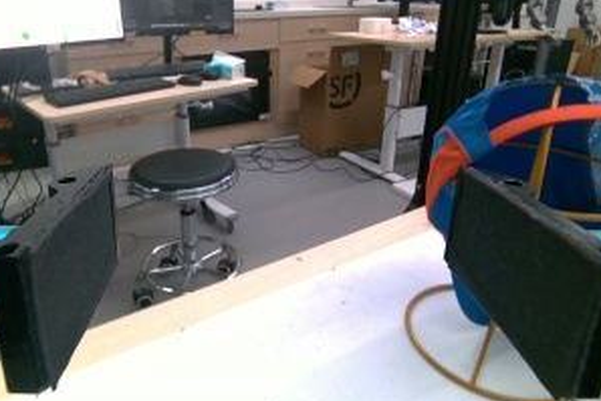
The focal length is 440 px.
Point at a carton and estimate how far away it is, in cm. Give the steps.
Pixel: (345, 87)
Endpoints: (338, 47), (345, 147)
Apparent span = sqrt((345 - 338)^2 + (147 - 47)^2) = 100 px
Real span: about 61.0 cm
Distance from the camera = focal length * real span / apparent span = 440 * 61.0 / 100 = 268.4 cm
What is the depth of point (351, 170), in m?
2.46
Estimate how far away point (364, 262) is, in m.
0.54
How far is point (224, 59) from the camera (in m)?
1.74
